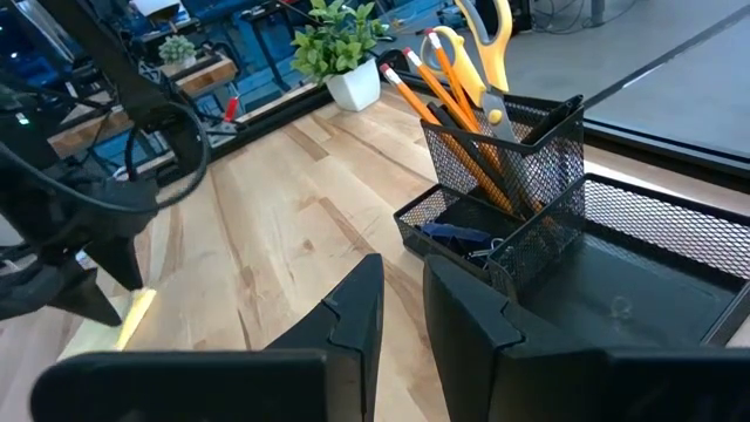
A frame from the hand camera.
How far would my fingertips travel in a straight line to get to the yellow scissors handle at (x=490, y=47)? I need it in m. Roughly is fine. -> The yellow scissors handle at (x=490, y=47) is 0.23 meters away.
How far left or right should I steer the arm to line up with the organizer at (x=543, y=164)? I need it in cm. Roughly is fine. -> Around 10 centimeters right.
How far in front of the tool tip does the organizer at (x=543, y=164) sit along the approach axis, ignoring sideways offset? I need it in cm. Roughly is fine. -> 14 centimeters forward.
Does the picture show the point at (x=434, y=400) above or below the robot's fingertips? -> The point at (x=434, y=400) appears below the robot's fingertips in the picture.
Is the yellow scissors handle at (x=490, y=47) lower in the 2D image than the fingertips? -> No.
